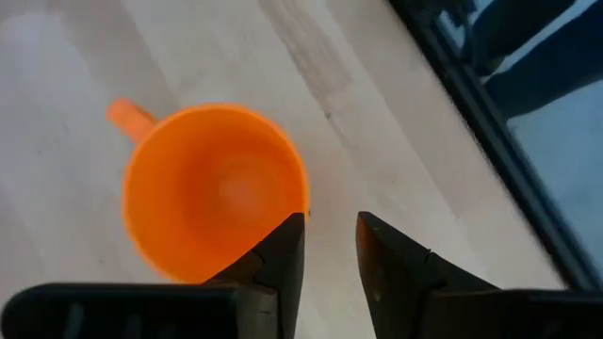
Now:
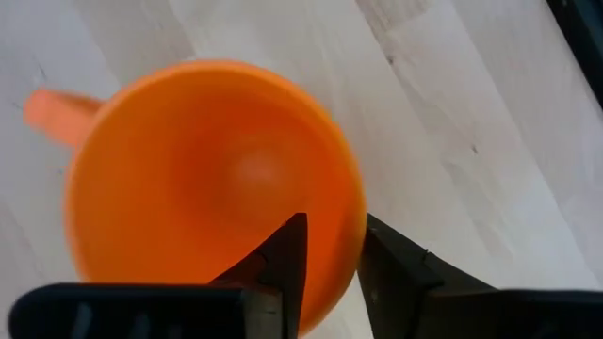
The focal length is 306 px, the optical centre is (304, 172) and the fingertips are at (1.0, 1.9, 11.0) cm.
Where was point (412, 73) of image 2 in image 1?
[344, 126]
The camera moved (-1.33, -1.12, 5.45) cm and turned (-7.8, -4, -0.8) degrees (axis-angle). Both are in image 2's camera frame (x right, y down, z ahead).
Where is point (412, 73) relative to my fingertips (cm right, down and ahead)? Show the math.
Match in image 1: (344, 126)
Lens distortion: small
With the camera's turn undone = (344, 126) rotated by (7.8, 4, 0.8) degrees = (369, 82)
Parallax in x = 369 - 412 = -43 px
Pixels from centre = 369 - 304 = 65 px
Depth = (focal length × move right - pixels from centre × move ahead) / parallax = (306 × (-1.33) - 65 × 5.45) / (-43) = (-406.98 - 354.25) / (-43) = -761.23 / (-43) = 17.7 cm
Right of the camera = (x - centre x) × depth / focal length = (412 - 304) × 17.7 / 306 = 6.2 cm
Down from the camera = (y - centre y) × depth / focal length = (73 - 172) × 17.7 / 306 = -5.7 cm
Offset = (right, down, depth) - fingertips = (6.2, -5.7, 17.7) - (1.0, 1.9, 11.0) = (5.2, -7.6, 6.7) cm
Is that point where the fingertips would close? no
